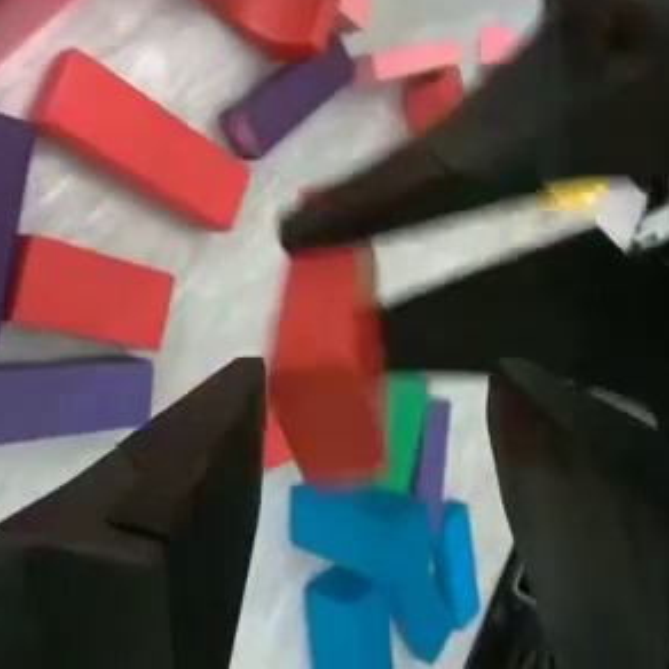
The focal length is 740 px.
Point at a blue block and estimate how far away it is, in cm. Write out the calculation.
Pixel: (349, 622)
Edge pixels: (308, 618), (388, 618)
Size in pixels = 388 - 308 = 80 px
Actual size ≈ 3.9 cm
Distance from the camera = focal length * actual size / size in pixels = 740 * 3.9 / 80 = 36.1 cm
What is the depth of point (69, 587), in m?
0.04
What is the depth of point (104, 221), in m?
0.28
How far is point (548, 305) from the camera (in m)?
0.16
